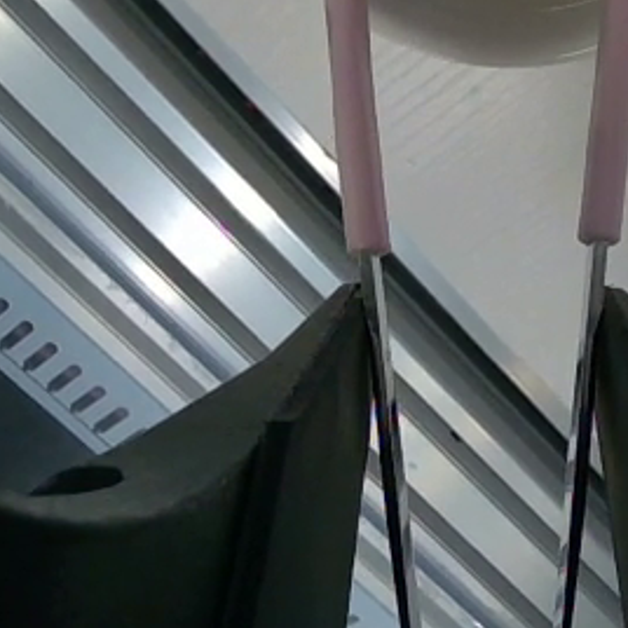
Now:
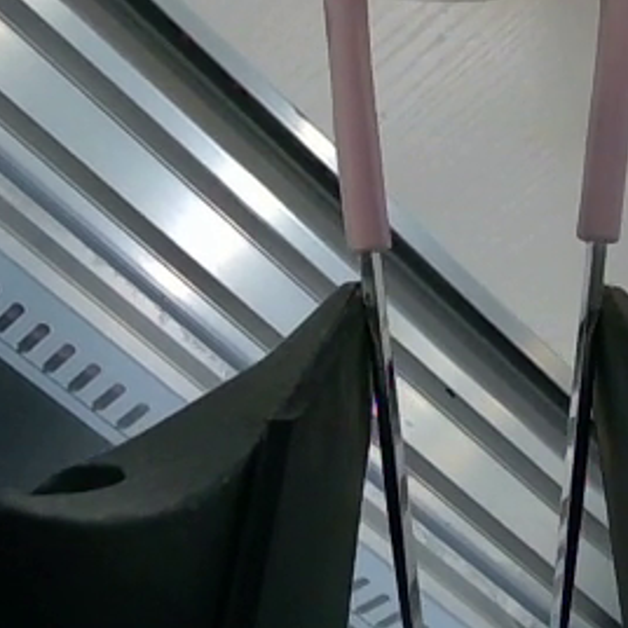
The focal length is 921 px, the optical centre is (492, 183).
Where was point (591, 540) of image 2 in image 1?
[586, 591]
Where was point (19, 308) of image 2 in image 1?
[28, 326]
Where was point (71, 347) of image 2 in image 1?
[77, 368]
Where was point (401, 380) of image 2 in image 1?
[402, 415]
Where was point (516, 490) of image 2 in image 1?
[512, 535]
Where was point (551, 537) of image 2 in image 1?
[545, 582]
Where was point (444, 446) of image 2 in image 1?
[442, 486]
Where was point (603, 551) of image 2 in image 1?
[597, 603]
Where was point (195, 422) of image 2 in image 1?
on the gripper
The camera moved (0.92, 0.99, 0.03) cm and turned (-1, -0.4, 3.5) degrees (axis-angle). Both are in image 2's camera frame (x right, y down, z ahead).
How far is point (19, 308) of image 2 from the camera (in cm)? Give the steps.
In image 1: (28, 326)
Lens distortion: small
With the camera's turn undone = (28, 326) rotated by (1, 0.4, -3.5) degrees = (46, 337)
Parallax in y = 337 - 308 = 29 px
Pixels from centre = 337 - 183 = 154 px
Depth = (focal length * move down - pixels from centre * move ahead) / parallax = (921 * 0.99 - 154 * 0.03) / 29 = (911.79 - 4.62) / 29 = 907.17 / 29 = 31.3 cm
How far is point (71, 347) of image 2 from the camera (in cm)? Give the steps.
In image 1: (77, 368)
Lens distortion: small
With the camera's turn undone = (77, 368) rotated by (1, 0.4, -3.5) degrees = (98, 375)
Parallax in y = 375 - 347 = 28 px
Pixels from centre = 375 - 183 = 192 px
Depth = (focal length * move down - pixels from centre * move ahead) / parallax = (921 * 0.99 - 192 * 0.03) / 28 = (911.79 - 5.76) / 28 = 906.03 / 28 = 32.4 cm
